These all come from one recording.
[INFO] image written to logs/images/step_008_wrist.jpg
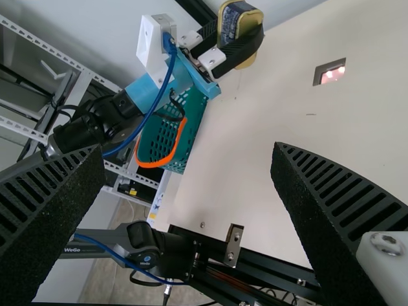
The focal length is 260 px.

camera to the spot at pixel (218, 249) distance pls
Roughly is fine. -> 55 cm.
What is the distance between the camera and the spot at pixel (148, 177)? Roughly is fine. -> 144 cm.
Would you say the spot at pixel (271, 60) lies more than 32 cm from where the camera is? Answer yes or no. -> Yes.
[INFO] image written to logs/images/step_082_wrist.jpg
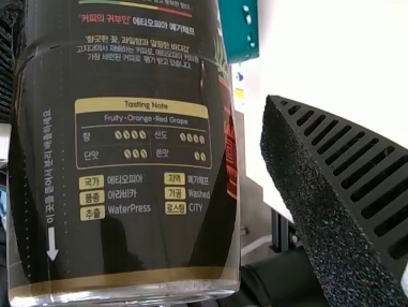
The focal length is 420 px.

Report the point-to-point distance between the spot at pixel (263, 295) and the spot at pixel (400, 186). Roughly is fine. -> 42 cm.
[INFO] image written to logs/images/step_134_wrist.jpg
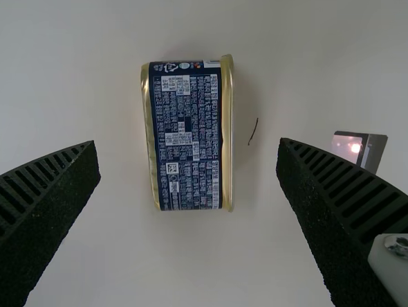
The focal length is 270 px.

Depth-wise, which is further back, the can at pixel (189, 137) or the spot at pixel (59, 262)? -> The spot at pixel (59, 262).
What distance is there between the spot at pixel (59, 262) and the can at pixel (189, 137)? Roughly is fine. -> 17 cm.
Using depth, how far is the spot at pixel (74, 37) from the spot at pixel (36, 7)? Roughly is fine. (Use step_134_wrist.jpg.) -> 3 cm.
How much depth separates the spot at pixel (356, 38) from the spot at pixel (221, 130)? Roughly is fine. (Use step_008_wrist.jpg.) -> 21 cm.
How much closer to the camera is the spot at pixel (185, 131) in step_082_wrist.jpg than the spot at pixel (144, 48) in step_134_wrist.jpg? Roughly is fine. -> 9 cm.
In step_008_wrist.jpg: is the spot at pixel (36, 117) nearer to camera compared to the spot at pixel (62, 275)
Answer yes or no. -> Yes.
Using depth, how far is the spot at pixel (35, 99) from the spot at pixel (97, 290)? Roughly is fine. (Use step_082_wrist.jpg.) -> 4 cm.
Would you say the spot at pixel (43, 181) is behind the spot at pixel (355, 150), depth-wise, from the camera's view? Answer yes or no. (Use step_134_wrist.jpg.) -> No.
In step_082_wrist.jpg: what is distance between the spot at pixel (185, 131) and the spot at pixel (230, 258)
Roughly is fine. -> 4 cm.
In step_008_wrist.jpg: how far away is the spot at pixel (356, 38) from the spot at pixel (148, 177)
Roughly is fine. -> 119 cm.
